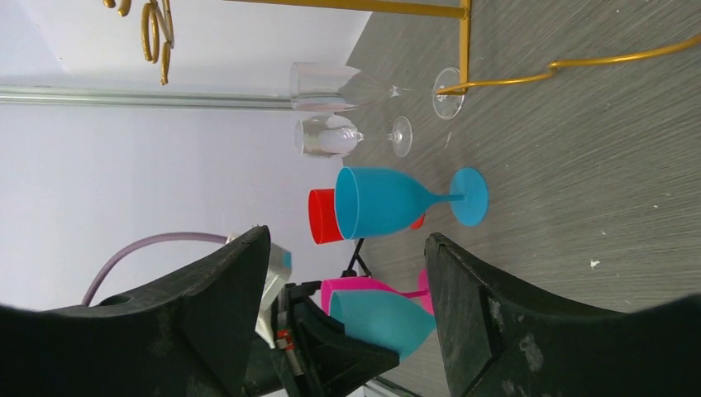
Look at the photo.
> Depth check: which is nearer the camera, point <195, 334> or point <460, 303>?
point <195, 334>
> Measure point <615, 262> to point <460, 303>, straight line. [cm] Roughly is fine.
26
> How much distance separates the camera from point <615, 262> (cm)? Roughly is fine.
29
